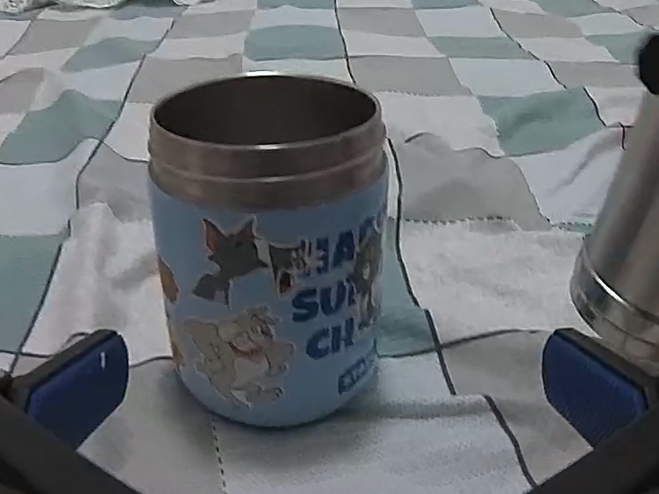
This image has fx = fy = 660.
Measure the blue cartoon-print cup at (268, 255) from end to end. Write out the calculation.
Physical size: about 13.0 cm
Edge pixels: (268, 75), (268, 425)
Size in pixels = 425 - 75 = 350 px
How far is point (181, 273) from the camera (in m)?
0.21
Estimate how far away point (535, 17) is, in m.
0.81
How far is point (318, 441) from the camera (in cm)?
22.3
